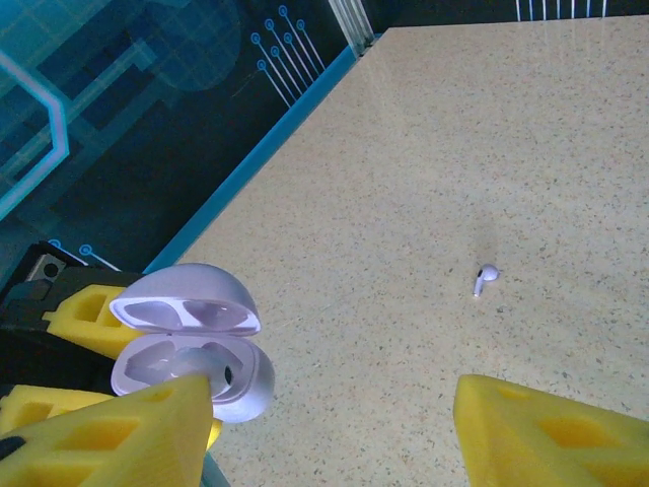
the case lid at x=184, y=298 lateral displacement from the fingertips: 41 mm to the left
hand lateral shift for the small white earbud at x=488, y=273: 149 mm to the right
up-down alignment to the case lid at x=184, y=298, tool frame: 11 mm up
TCP to the small white earbud at x=488, y=273 along tool axis: 253 mm
the case lid at x=184, y=298 along-axis distance ahead of gripper: 24 mm
